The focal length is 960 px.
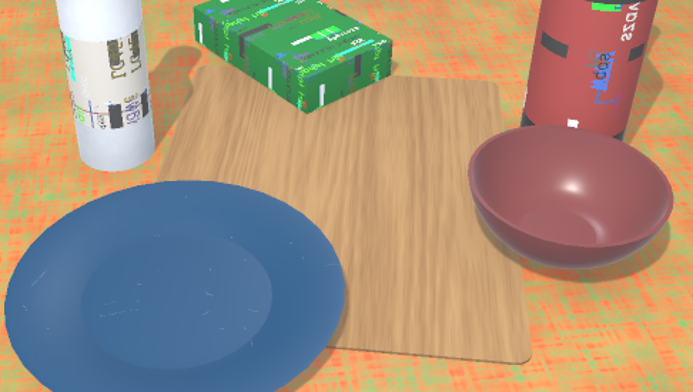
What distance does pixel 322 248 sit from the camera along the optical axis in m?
0.649

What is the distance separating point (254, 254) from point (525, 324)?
0.182 m

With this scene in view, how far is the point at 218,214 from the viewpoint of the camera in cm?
67.8

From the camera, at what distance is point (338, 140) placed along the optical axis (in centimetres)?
77.2

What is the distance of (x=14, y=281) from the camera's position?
2.001 feet

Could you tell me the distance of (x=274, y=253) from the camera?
65.2 centimetres

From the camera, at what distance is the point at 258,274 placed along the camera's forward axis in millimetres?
641

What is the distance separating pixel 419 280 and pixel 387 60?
25.5 cm

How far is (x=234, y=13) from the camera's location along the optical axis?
0.857 metres

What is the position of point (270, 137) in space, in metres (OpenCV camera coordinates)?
(-0.061, -0.047, 0.771)

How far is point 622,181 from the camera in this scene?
0.698 meters

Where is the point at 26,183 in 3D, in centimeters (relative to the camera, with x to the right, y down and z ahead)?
(-24.4, -0.9, 71.6)

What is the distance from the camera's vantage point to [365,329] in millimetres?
613

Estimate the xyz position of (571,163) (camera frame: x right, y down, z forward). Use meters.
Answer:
(0.162, -0.024, 0.716)
